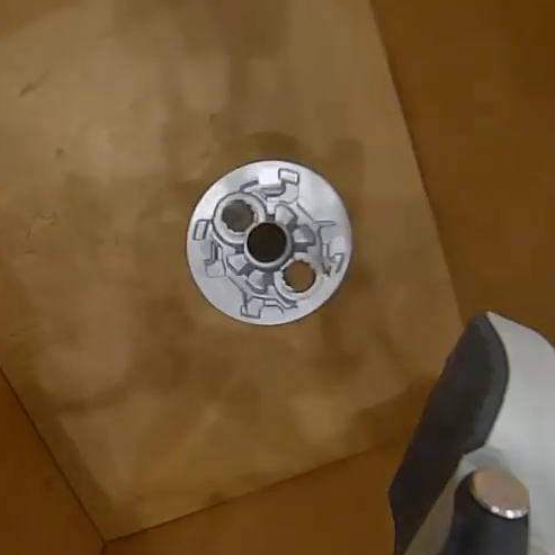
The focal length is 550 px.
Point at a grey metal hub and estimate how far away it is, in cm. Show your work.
Pixel: (270, 234)
Endpoints: (187, 242), (351, 242)
Size in the image = 351 − 187 = 164 px
Physical size ≈ 6.0 cm
Depth = focal length × physical size / size in the image = 550 × 6.0 / 164 = 20.1 cm
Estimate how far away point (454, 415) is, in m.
0.093
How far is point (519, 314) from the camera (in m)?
0.201
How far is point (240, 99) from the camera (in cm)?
23.5
